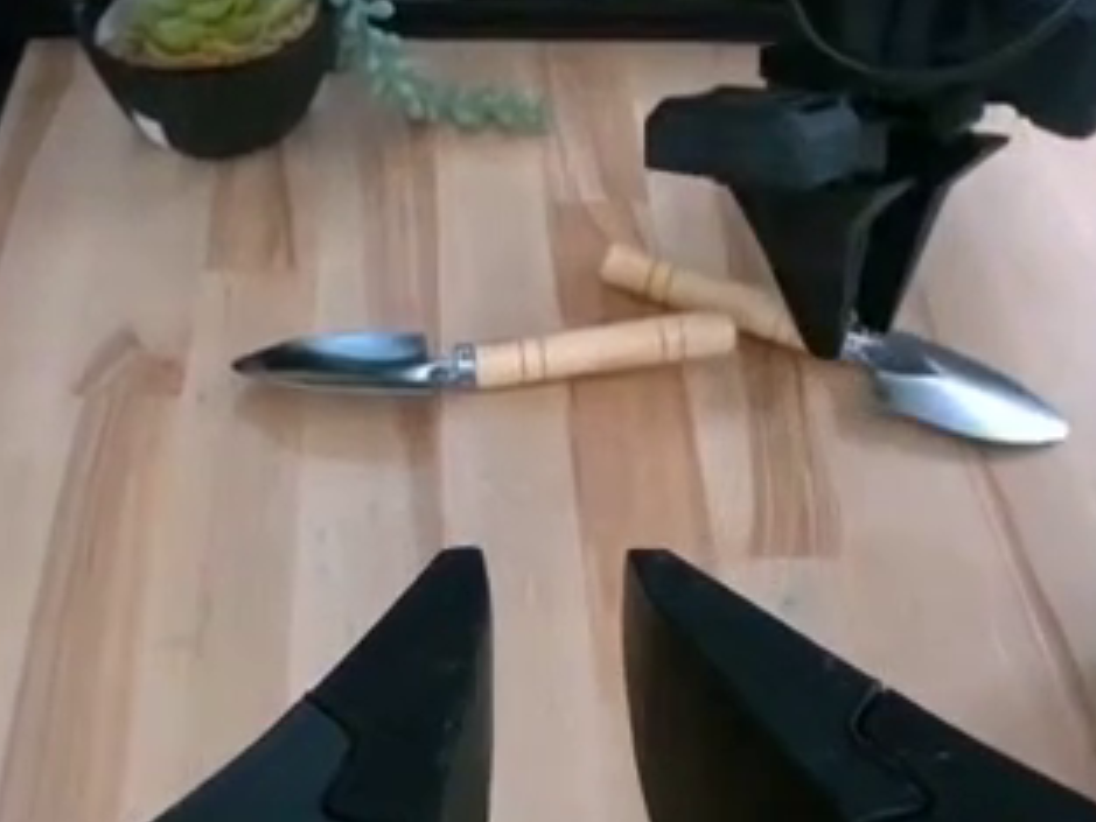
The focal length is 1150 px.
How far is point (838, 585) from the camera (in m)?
0.36
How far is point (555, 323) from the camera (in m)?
0.42
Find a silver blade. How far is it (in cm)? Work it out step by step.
Position in the image: (940, 386)
Edge pixels: (845, 349), (1062, 436)
Apparent size = √((1062 − 845)² + (436 − 349)²) = 234 px
Actual size ≈ 7.9 cm
Depth = focal length × actual size / apparent size = 1150 × 7.9 / 234 = 38.8 cm
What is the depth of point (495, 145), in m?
0.48
